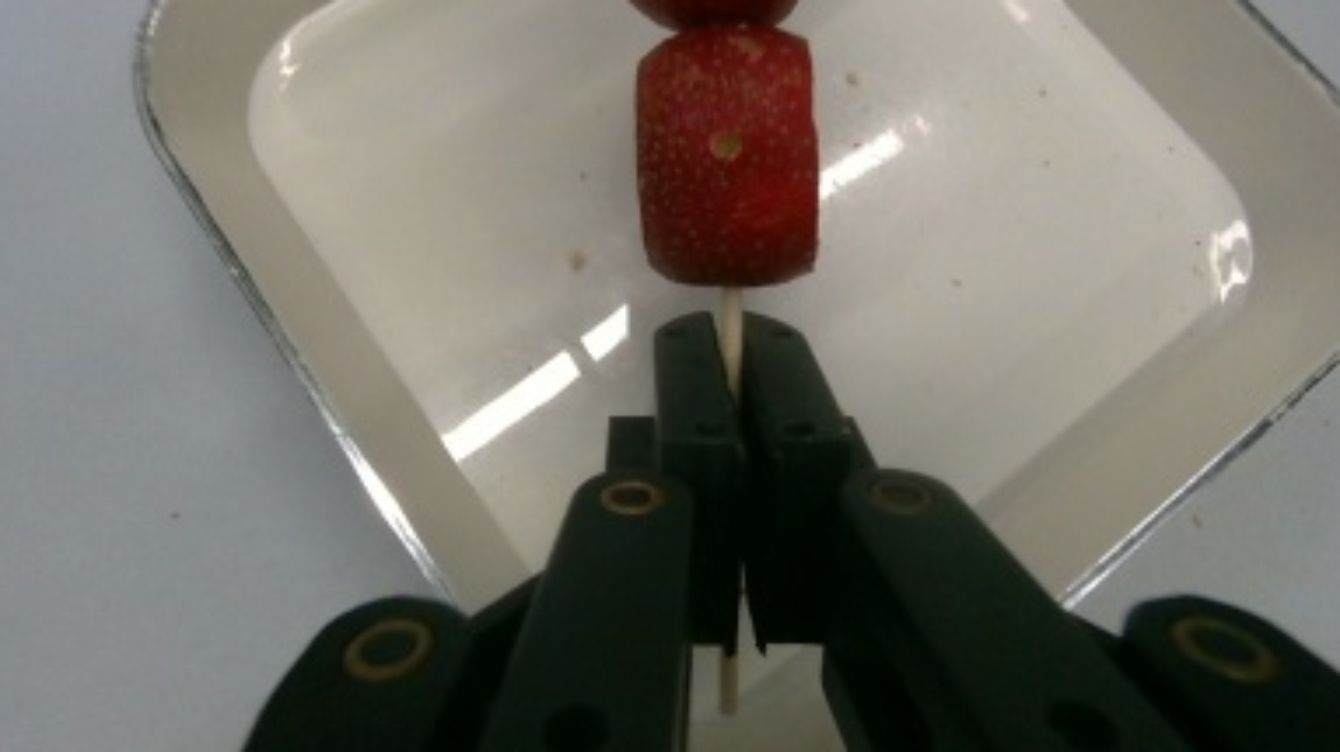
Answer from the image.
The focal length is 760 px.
In this wrist-camera image, is the white tray near (1089, 288) farther from the camera than the red strawberry chunk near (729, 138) or closer to it?
[1] farther
[2] closer
1
Toward the red strawberry chunk, does the white tray near (1089, 288) need to move up or down in the image?
[1] up
[2] down
1
Does the red strawberry chunk come in wider than 3 cm?
[1] No
[2] Yes
1
